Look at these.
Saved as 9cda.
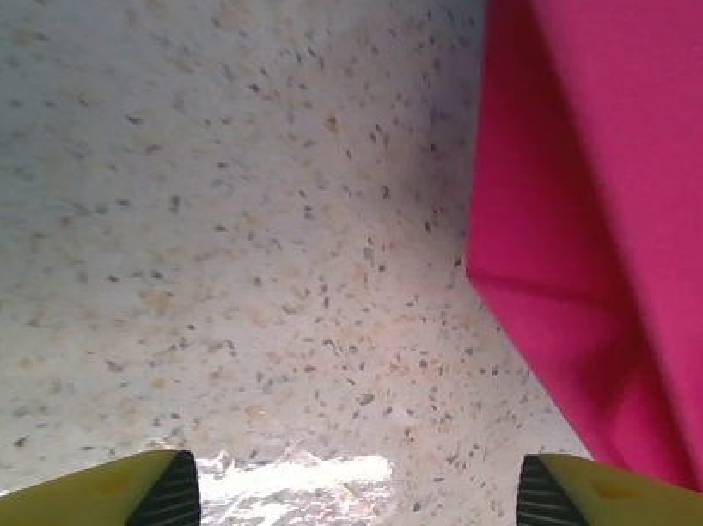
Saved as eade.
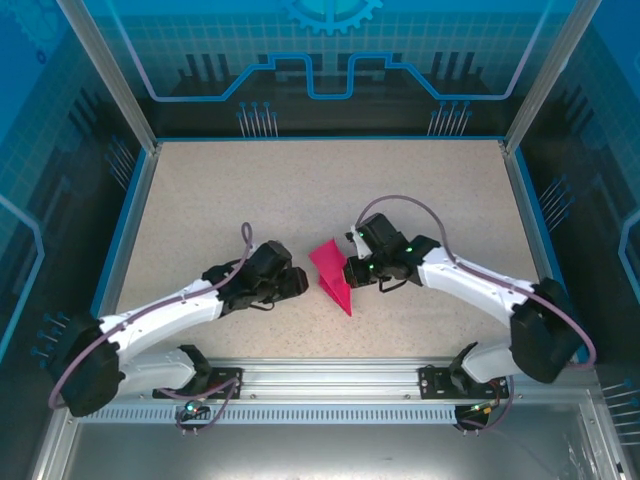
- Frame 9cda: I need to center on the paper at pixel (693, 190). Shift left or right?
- Right!
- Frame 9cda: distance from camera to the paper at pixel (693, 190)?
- Its depth is about 0.136 metres.
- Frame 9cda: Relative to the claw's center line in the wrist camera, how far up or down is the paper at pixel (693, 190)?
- About 0.020 metres up.
